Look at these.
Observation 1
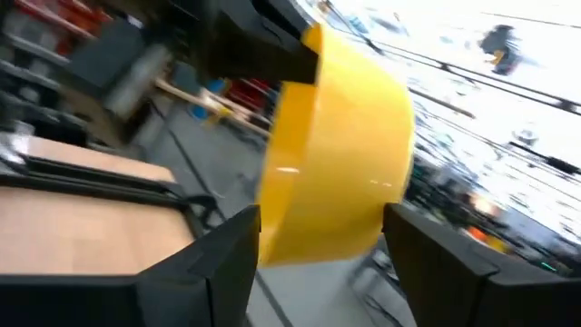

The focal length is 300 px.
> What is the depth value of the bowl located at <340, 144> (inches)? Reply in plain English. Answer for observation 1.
It's about 4.1 inches away.
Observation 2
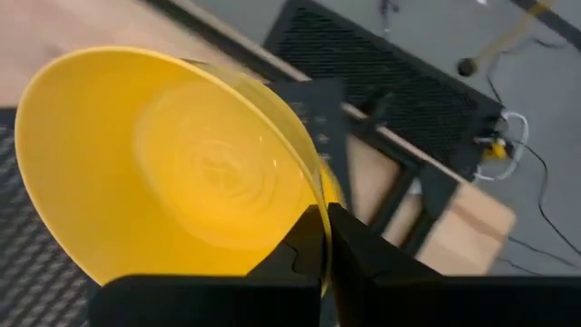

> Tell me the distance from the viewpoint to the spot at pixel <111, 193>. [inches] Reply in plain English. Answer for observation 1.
Close to 22.5 inches.
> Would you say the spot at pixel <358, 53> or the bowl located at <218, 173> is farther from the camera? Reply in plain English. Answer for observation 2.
The spot at pixel <358, 53> is more distant.
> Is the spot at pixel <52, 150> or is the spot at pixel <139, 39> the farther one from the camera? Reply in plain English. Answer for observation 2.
The spot at pixel <139, 39>, by depth.
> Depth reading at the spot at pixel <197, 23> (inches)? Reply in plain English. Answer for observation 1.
About 5.4 inches from the camera.
